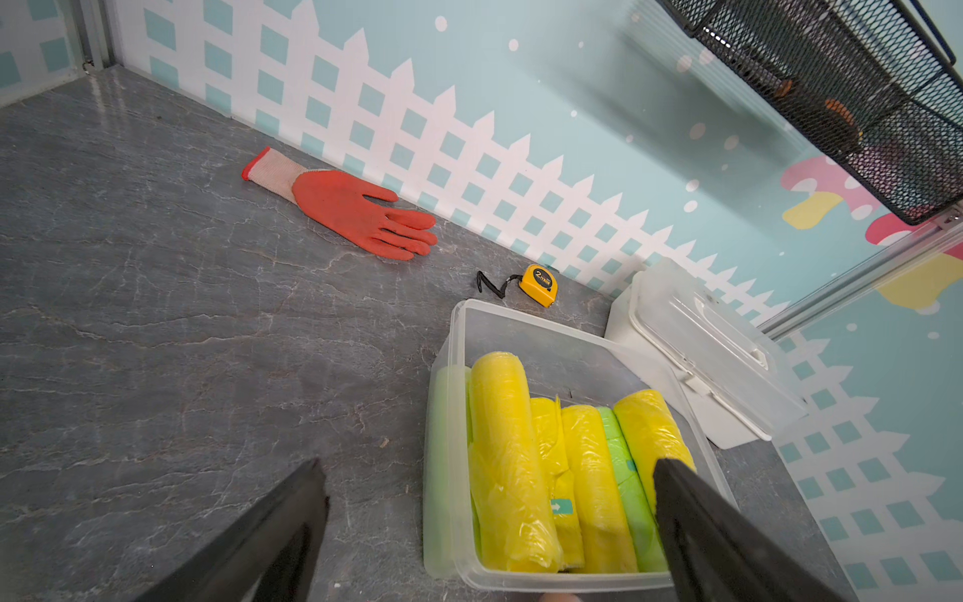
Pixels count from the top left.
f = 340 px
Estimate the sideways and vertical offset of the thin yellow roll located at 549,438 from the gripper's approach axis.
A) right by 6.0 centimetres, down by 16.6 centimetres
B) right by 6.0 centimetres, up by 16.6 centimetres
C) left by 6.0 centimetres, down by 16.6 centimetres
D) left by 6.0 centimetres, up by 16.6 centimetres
A)
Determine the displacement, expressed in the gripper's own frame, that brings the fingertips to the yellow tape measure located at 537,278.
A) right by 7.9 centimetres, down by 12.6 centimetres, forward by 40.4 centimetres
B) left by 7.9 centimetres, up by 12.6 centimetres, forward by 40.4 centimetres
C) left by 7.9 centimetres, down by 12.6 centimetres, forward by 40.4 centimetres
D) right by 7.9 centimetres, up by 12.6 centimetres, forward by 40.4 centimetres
A)
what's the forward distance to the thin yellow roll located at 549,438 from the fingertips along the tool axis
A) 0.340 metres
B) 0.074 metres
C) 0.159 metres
C)
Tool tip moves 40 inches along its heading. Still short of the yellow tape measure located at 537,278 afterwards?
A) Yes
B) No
B)
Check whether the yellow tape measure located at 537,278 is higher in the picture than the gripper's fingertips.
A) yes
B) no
A)
